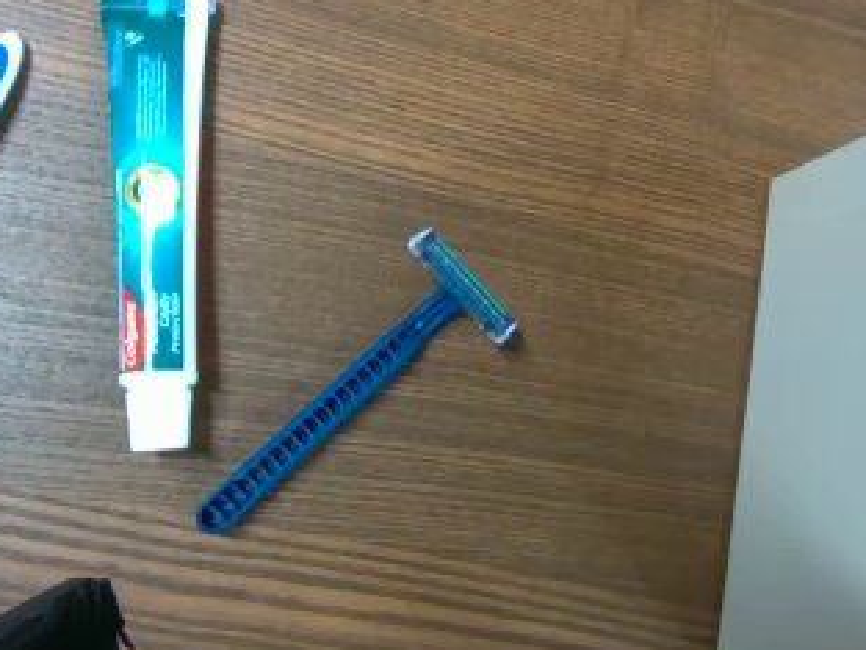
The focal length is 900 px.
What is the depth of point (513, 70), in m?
0.32
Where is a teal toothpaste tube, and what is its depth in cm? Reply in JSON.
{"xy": [153, 17], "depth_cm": 27.8}
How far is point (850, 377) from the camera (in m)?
0.26
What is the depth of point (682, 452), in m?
0.32
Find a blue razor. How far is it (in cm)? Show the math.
Location: (460, 300)
Endpoints: (199, 521), (474, 277)
Span in the image = sqrt((474 - 199)^2 + (521 - 277)^2) = 368 px
Real span: about 11.1 cm
Distance = focal length * real span / span in the image = 900 * 11.1 / 368 = 27.1 cm
